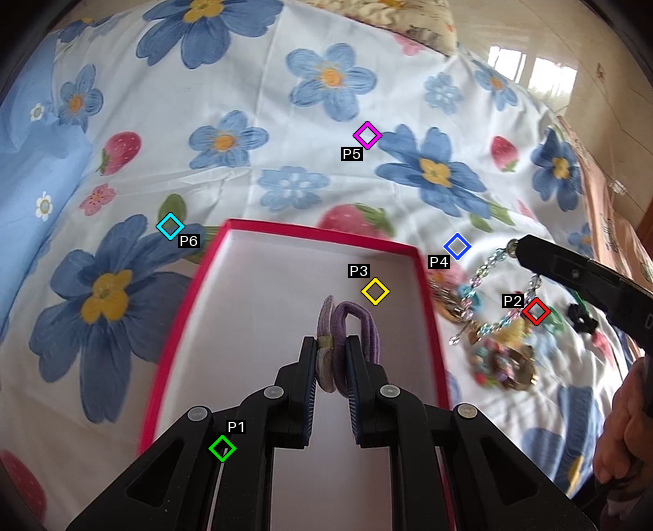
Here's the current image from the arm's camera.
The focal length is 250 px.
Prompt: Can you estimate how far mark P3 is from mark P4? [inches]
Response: about 7.0 inches

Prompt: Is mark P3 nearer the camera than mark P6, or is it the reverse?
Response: mark P3

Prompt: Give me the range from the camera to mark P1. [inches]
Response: about 2.4 inches

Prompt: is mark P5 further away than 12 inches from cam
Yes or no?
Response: yes

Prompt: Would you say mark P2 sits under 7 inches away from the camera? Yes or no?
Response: no

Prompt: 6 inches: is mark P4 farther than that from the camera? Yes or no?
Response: yes

